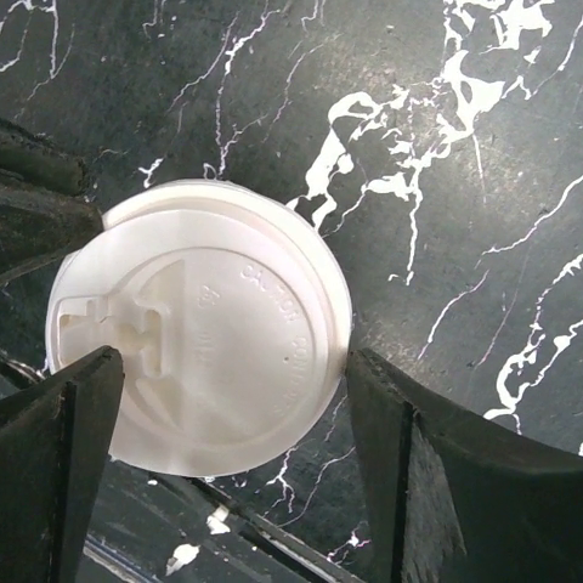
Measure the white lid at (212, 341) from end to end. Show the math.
Actual span ~ 8.3 cm
Endpoints: (115, 205), (289, 448)
Span in pixels = sqrt((289 - 115)**2 + (448 - 205)**2) = 299 px
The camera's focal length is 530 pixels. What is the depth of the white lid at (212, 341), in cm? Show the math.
Distance from the camera = focal length * actual span / span in pixels = 530 * 8.3 / 299 = 14.7 cm
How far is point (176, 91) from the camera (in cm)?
24.2
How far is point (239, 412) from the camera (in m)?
0.150
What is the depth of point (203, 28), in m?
0.233
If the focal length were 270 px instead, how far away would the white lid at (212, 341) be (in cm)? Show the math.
Distance from the camera = focal length * actual span / span in pixels = 270 * 8.3 / 299 = 7.5 cm
